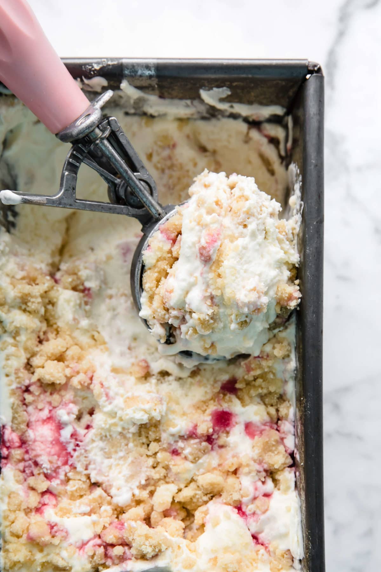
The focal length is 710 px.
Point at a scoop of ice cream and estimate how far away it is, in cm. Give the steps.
Pixel: (220, 268)
Endpoints: (192, 349), (252, 178)
Size in pixels = sqrt((252 - 192)**2 + (349 - 178)**2) = 181 px
Physical size ~ 6.3 cm
Distance = focal length * physical size / size in pixels = 710 * 6.3 / 181 = 24.7 cm
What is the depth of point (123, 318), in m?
0.282
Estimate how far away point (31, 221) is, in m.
0.278
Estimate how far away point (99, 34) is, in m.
0.291
